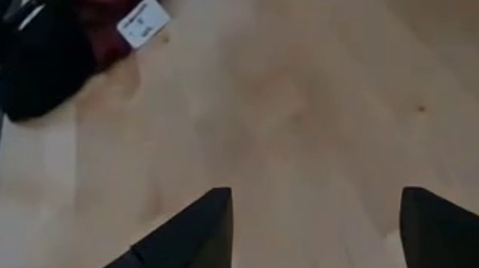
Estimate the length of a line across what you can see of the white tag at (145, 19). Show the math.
Actual size ≈ 5.2 cm
Edges: (125, 38), (161, 6)
Apparent size = √((161 − 125)² + (38 − 6)²) = 48 px
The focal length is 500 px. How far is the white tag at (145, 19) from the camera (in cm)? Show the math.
Distance = focal length × actual size ÷ apparent size = 500 × 5.2 ÷ 48 = 54.2 cm
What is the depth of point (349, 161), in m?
0.303
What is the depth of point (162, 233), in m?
0.081
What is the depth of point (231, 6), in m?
0.477
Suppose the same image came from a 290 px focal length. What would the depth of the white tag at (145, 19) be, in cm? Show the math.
Distance = focal length × actual size ÷ apparent size = 290 × 5.2 ÷ 48 = 31.4 cm
